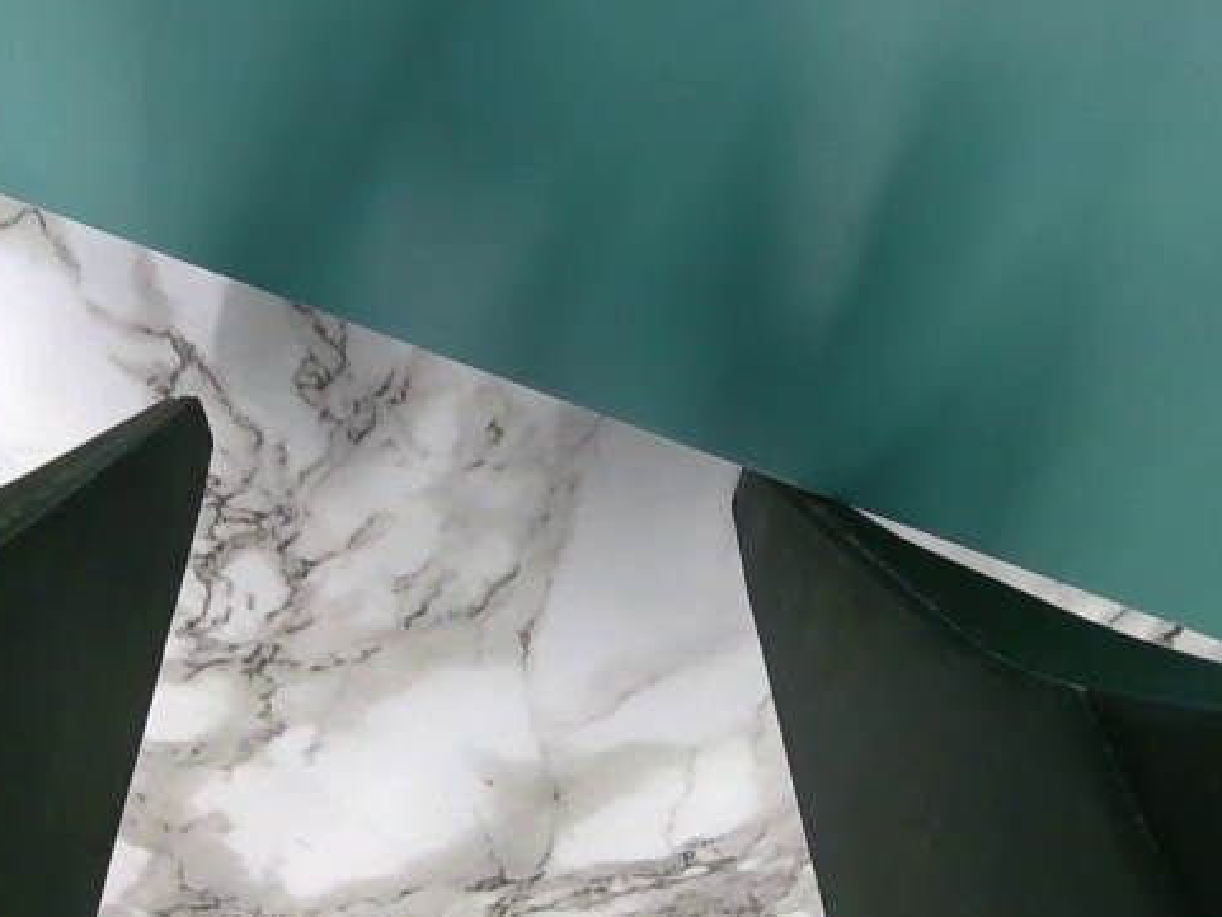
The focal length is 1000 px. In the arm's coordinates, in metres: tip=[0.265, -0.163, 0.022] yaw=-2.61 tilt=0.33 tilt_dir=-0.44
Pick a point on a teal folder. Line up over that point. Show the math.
Teal folder: at (811, 105)
Where the gripper would land: (471, 442)
Offset right in the picture: about 0.044 m
Offset up in the picture: about 0.054 m
Picture right, in the arm's axes = (cos(yaw), sin(yaw)) = (cos(-2.61), sin(-2.61)) = (-0.862, -0.507)
Picture up, in the arm's axes = (-sin(yaw), cos(yaw)) = (0.507, -0.862)
Move = offset right * picture right + offset up * picture up = 0.044 * (-0.862, -0.507) + 0.054 * (0.507, -0.862) = (-0.011, -0.069) m
New position = tip + move = (0.265, -0.163) + (-0.011, -0.069) = (0.254, -0.232) m
Length of the move = sqrt((-0.011)^2 + (-0.069)^2) = 0.070 m
Lined up to begin with (within 0.02 m)? 0.070 >= 0.02, so no
